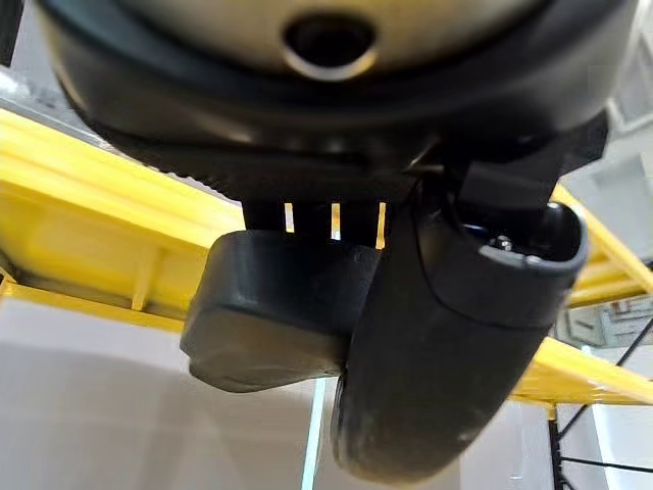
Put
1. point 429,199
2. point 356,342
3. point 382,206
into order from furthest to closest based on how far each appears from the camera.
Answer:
1. point 382,206
2. point 356,342
3. point 429,199

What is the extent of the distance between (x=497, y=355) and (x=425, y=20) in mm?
63

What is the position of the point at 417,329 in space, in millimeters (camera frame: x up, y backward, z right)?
(-18, -77, 19)

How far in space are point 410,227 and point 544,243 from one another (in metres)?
0.028

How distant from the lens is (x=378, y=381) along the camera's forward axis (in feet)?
0.288

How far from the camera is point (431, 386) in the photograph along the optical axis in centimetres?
7.4

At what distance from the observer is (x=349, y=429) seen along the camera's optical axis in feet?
0.319

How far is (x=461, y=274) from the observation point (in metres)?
0.067

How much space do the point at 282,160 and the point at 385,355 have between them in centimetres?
5.7

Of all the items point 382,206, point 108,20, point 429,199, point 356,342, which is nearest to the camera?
point 108,20

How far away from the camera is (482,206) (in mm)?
64

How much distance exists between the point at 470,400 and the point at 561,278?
3.4 cm

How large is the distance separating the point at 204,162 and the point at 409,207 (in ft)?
0.151

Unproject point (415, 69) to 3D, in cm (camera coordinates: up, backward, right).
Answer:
(3.1, -5.1, 1.2)

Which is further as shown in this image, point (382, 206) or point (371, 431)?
point (382, 206)

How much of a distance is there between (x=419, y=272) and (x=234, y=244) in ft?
0.243

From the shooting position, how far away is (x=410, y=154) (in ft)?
0.206

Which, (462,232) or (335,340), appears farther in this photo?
(335,340)

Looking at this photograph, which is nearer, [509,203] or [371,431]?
[509,203]

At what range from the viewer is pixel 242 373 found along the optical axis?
0.132m

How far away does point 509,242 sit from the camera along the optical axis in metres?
0.064

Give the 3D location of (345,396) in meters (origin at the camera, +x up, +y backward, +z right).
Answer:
(-0.045, -0.100, 0.001)

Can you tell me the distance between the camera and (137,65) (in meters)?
0.048
